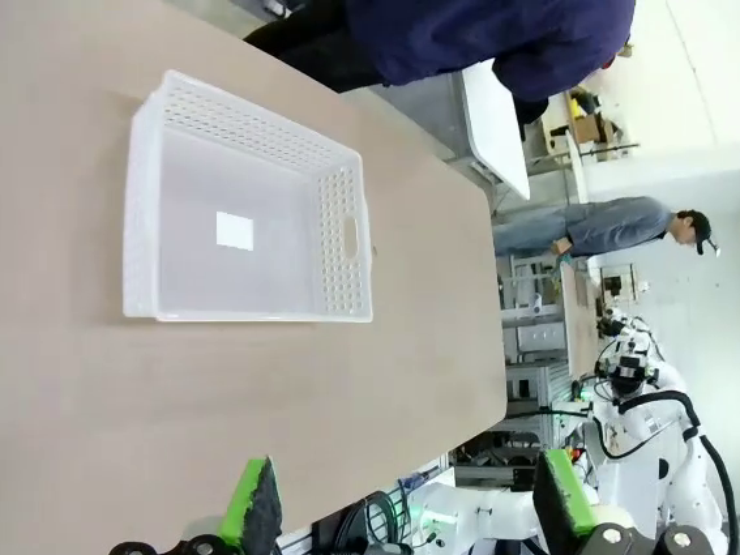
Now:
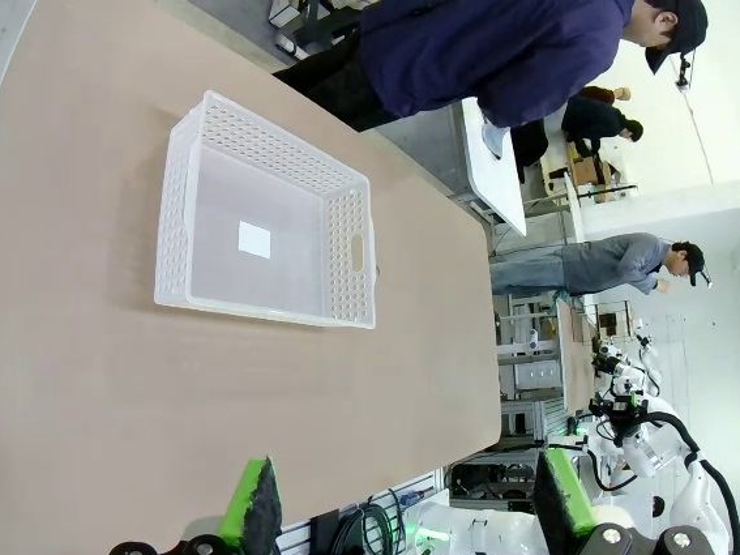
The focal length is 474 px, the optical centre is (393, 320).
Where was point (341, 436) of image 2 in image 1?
[339, 435]
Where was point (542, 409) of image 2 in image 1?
[546, 375]
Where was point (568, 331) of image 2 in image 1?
[572, 293]
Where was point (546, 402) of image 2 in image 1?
[550, 368]
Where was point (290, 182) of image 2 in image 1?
[273, 162]
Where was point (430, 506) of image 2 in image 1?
[435, 487]
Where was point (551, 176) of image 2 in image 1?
[552, 134]
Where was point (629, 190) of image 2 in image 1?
[632, 148]
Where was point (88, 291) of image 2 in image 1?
[48, 312]
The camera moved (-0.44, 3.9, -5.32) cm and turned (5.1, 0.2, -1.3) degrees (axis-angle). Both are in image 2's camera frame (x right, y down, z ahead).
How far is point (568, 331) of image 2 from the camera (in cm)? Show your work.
Match in image 1: (572, 293)
Lens distortion: too large to triangulate
Depth ~ 247.3 cm
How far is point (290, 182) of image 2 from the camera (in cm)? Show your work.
Match in image 1: (273, 162)
Lens distortion: too large to triangulate
Depth ~ 60.2 cm
